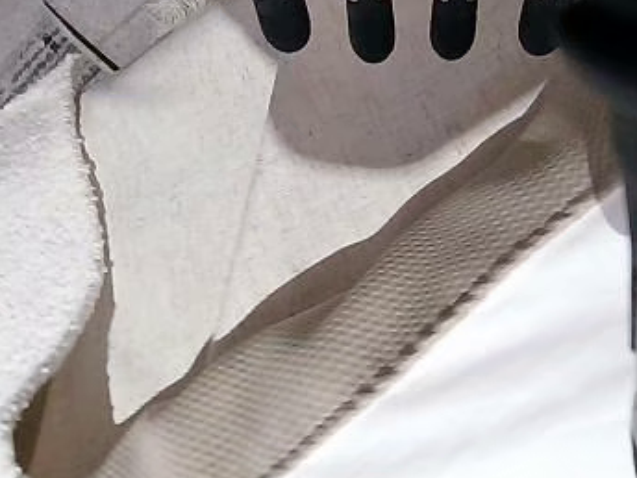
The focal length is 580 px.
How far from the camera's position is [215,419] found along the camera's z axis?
0.701 ft

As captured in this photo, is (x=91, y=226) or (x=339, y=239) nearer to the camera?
(x=339, y=239)

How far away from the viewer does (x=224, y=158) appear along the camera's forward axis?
1.068 feet

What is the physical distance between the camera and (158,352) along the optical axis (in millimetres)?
318

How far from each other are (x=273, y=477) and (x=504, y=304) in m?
0.09

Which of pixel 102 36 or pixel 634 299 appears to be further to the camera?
pixel 102 36

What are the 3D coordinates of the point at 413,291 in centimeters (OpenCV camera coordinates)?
(3.0, 1.6, 17.8)

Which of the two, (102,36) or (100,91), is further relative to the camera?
(102,36)

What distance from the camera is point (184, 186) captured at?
1.105 feet

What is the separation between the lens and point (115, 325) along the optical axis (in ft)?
1.11

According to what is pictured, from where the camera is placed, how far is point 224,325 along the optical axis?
0.30 meters

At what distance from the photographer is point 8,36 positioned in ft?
2.13

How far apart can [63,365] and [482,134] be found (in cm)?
26.1

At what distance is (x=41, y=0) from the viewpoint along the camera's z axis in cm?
63.5

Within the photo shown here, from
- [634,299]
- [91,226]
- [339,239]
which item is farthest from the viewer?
[91,226]

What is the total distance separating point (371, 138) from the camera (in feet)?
0.93

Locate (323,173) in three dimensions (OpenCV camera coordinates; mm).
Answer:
(3, -33, 291)

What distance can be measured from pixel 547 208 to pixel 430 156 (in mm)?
109

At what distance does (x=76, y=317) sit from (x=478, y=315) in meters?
0.26

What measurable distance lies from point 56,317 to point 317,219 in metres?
0.17

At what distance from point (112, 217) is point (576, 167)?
28.1cm

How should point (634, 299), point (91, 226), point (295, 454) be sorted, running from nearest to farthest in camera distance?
point (634, 299), point (295, 454), point (91, 226)

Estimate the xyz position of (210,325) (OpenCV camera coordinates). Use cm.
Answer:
(-5.3, 4.3, 30.3)
